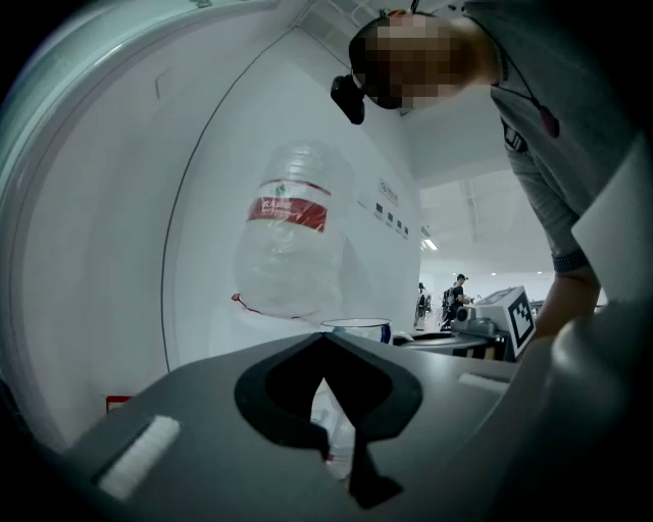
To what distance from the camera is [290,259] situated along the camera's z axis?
0.926 feet

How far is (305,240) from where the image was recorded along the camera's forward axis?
290 millimetres

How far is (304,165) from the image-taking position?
12.07 inches

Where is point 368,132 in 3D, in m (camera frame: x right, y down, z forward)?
(0.303, -0.902, 0.865)

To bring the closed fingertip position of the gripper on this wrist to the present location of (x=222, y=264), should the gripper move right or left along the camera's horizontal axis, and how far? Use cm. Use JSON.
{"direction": "left", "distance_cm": 27.9}

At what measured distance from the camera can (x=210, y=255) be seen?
34.8 centimetres

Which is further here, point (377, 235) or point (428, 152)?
point (428, 152)

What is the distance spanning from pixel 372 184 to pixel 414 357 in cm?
96.9

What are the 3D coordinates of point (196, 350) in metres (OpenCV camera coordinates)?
(-0.348, 0.241, 0.308)

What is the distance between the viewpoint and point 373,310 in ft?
2.71

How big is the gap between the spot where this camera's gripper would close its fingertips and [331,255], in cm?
22.8

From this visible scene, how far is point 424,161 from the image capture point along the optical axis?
130.8 cm

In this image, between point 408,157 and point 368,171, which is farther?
point 408,157

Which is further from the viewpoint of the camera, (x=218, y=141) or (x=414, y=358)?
(x=218, y=141)

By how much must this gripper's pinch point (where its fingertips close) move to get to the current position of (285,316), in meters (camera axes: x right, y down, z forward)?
(-0.091, 0.061, 0.192)

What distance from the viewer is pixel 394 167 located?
1.07 m

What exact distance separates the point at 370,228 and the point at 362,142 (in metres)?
0.57

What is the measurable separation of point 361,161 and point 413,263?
90.8 centimetres

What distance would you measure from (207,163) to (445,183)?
1.91m

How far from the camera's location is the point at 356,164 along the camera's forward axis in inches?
29.61

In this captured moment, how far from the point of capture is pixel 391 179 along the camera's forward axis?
39.88 inches

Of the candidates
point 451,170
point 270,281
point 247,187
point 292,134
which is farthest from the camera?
point 451,170

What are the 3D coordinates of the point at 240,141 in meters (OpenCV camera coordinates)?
(-0.263, -0.372, 0.368)

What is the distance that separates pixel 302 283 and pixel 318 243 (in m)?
0.09

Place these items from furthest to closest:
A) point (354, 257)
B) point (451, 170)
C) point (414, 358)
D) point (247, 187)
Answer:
point (451, 170)
point (354, 257)
point (247, 187)
point (414, 358)

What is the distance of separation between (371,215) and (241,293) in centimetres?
75.9

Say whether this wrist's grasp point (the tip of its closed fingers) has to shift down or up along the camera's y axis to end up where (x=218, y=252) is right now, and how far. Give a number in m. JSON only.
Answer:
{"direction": "up", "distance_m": 0.077}
